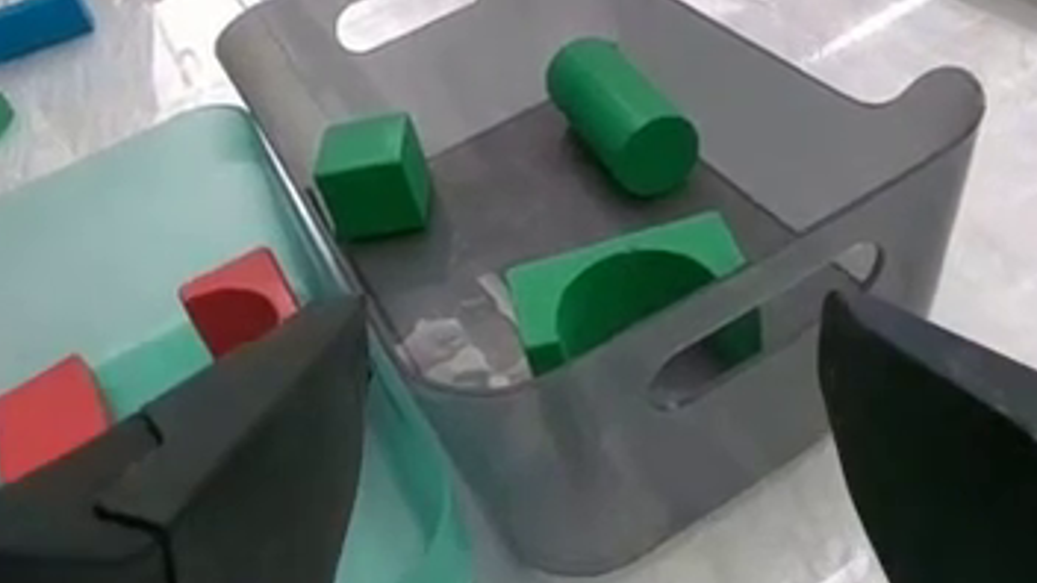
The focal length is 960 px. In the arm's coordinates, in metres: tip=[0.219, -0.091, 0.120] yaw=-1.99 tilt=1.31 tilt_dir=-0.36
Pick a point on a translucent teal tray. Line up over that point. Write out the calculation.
Translucent teal tray: pixel (36, 281)
Spot straight below the gripper: below the image
Gap right in the image ≈ -0.179 m
Gap up in the image ≈ 0.136 m
Image right, in the arm's axes = (cos(yaw), sin(yaw)) = (cos(-1.99), sin(-1.99)) = (-0.407, -0.913)
Image up, in the arm's axes = (-sin(yaw), cos(yaw)) = (0.913, -0.407)
Move = gap right × image right + gap up × image up = -0.179 × (-0.407, -0.913) + 0.136 × (0.913, -0.407) = (0.197, 0.108) m
Target = tip + move = (0.219, -0.091) + (0.197, 0.108) = (0.416, 0.017) m
Length of the move = √(0.197² + 0.108²) = 0.225 m
Lined up before moving (within 0.02 m)? 0.225 ≥ 0.02, so no
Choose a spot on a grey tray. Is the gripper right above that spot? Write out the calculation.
Grey tray: pixel (614, 446)
Spot straight below the gripper: below the image
Gap right in the image ≈ -0.007 m
Gap up in the image ≈ 0.044 m
Image right, in the arm's axes = (cos(yaw), sin(yaw)) = (cos(-1.99), sin(-1.99)) = (-0.407, -0.913)
Image up, in the arm's axes = (-sin(yaw), cos(yaw)) = (0.913, -0.407)
Move = gap right × image right + gap up × image up = -0.007 × (-0.407, -0.913) + 0.044 × (0.913, -0.407) = (0.043, -0.012) m
Target = tip + move = (0.219, -0.091) + (0.043, -0.012) = (0.262, -0.103) m
Length of the move = √(0.043² + (-0.012)²) = 0.045 m
Lined up (within 0.02 m)? 0.045 ≥ 0.02, so no
